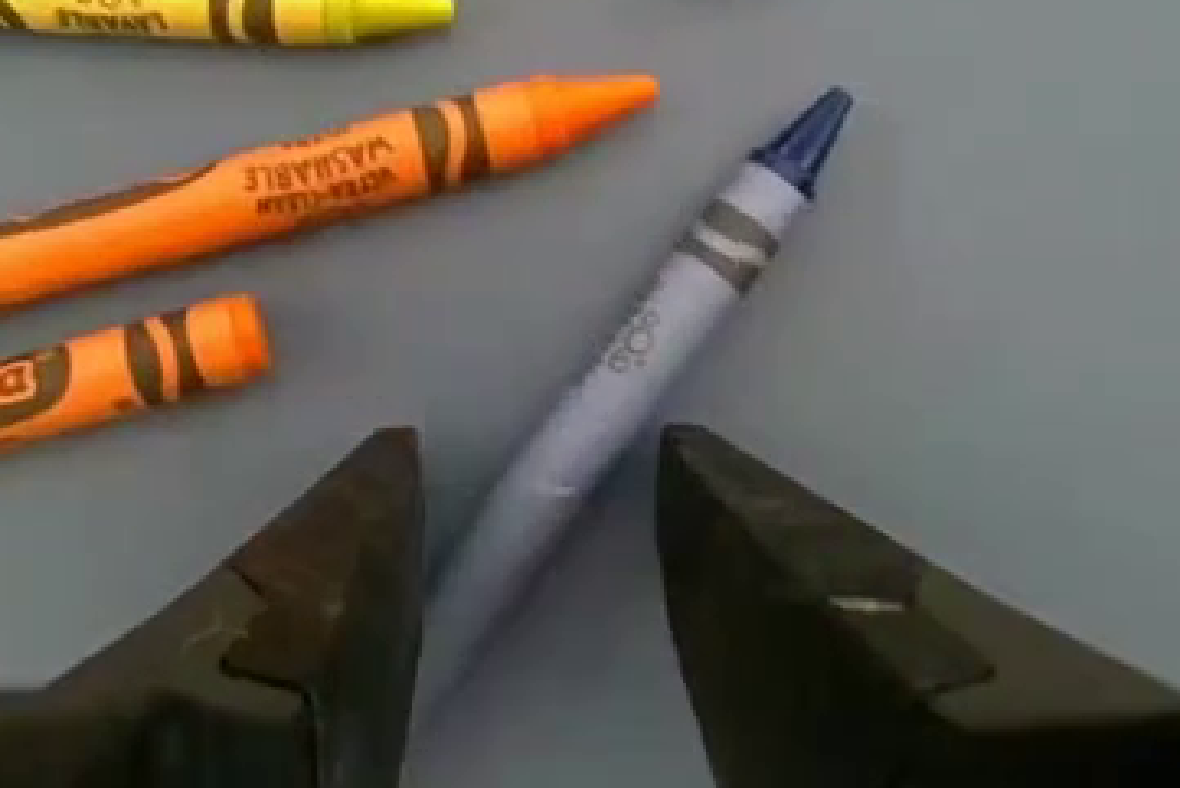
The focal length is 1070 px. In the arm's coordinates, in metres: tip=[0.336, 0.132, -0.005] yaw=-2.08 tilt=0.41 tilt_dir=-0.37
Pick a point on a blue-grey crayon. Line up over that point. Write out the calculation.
Blue-grey crayon: pixel (724, 253)
Where the gripper would land: (556, 481)
Gap right in the image ≈ 0.017 m
Gap up in the image ≈ 0.023 m
Image right, in the arm's axes = (cos(yaw), sin(yaw)) = (cos(-2.08), sin(-2.08)) = (-0.487, -0.873)
Image up, in the arm's axes = (-sin(yaw), cos(yaw)) = (0.873, -0.487)
Move = gap right × image right + gap up × image up = 0.017 × (-0.487, -0.873) + 0.023 × (0.873, -0.487) = (0.012, -0.026) m
Goal = tip + move = (0.336, 0.132) + (0.012, -0.026) = (0.348, 0.106) m
Length of the move = √(0.012² + (-0.026)²) = 0.029 m
Lined up before the move (within 0.02 m)? 0.029 ≥ 0.02, so no
